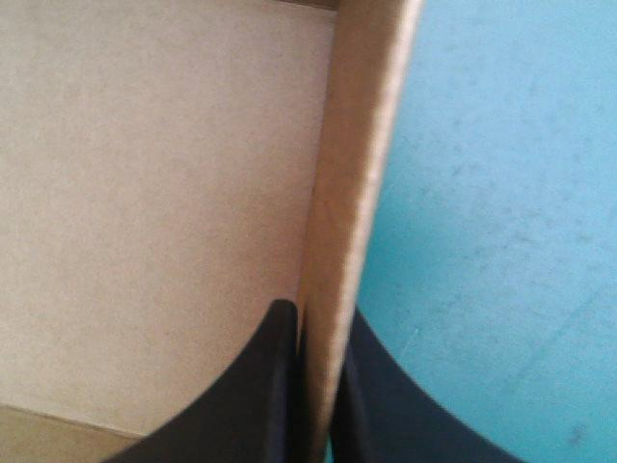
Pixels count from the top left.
The point at (x=524, y=420) appears at a camera distance of 0.184 m.
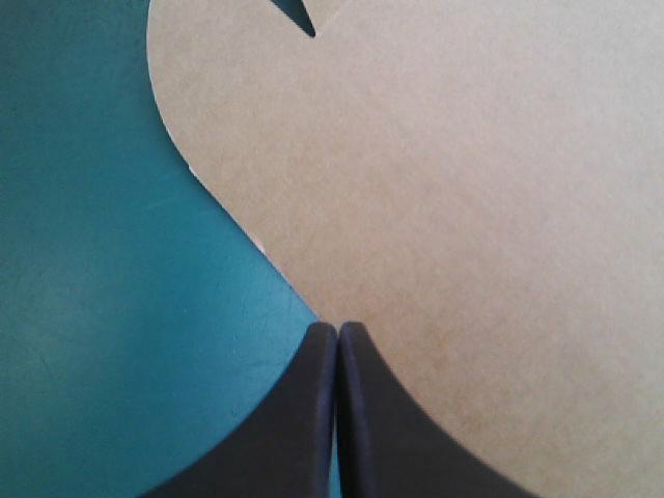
The point at (x=570, y=457) appears at a camera distance of 0.241 m.
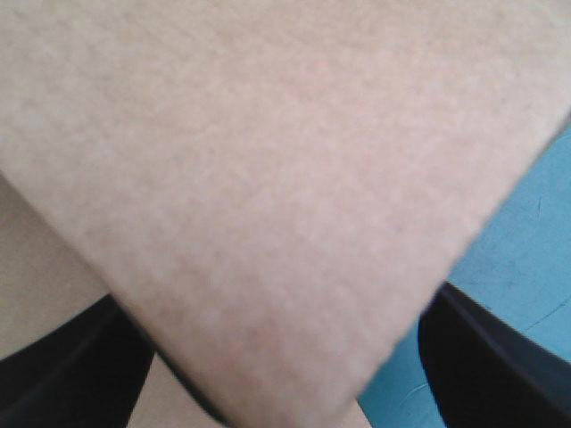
The point at (x=59, y=305) appears at a camera distance of 0.270 m.
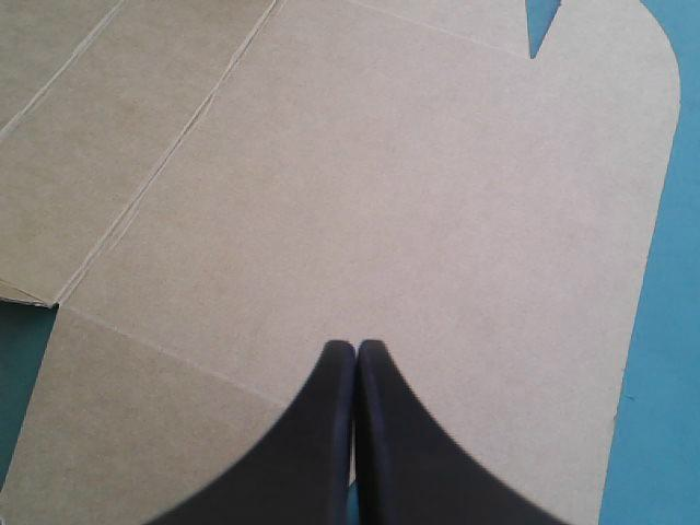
The point at (x=301, y=280) appears at a camera distance of 0.299 m.
